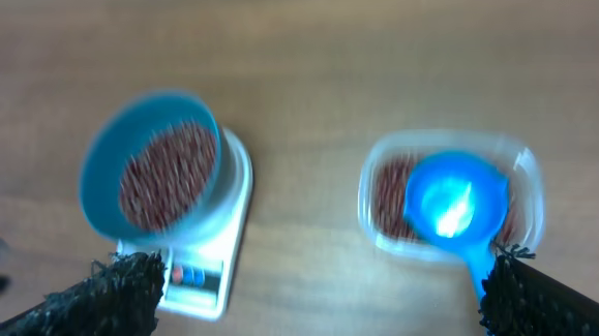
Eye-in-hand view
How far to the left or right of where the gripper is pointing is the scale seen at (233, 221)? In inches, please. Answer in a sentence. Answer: To be in line with the scale seen at (233, 221), the fingertips should slide 4.5 in to the left.
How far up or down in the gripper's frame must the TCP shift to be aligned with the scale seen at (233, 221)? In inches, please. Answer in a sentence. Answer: In the gripper frame, the vertical correction needed to align with the scale seen at (233, 221) is 6.7 in down.
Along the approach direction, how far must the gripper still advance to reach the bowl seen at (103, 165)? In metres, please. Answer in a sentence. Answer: Along the gripper's pointing direction, the bowl seen at (103, 165) lies ahead of the fingertips by 0.267 m.
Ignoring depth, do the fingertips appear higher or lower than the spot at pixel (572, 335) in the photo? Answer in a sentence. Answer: The fingertips are higher in the photo.
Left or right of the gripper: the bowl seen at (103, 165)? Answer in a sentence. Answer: In the photo, the bowl seen at (103, 165) is found to the left of the gripper.
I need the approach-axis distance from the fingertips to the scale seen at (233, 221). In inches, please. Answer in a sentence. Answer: Along where the gripper points, the separation between its tips and the scale seen at (233, 221) is 9.8 in.
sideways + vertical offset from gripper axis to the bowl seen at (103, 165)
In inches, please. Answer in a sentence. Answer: In the gripper's frame, pointing the fingers straight at the bowl seen at (103, 165) calls for a shift of 10.3 in to the left and 4.2 in down.
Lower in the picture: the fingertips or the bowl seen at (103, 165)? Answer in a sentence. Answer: The fingertips are lower in the picture.
